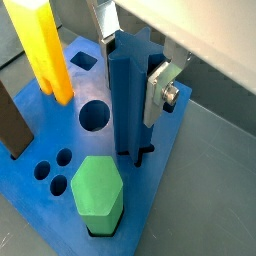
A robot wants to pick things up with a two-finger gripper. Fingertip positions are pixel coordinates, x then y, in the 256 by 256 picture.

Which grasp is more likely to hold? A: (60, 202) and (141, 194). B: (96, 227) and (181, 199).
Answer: A

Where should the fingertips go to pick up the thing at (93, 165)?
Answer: [[69, 220], [130, 184]]

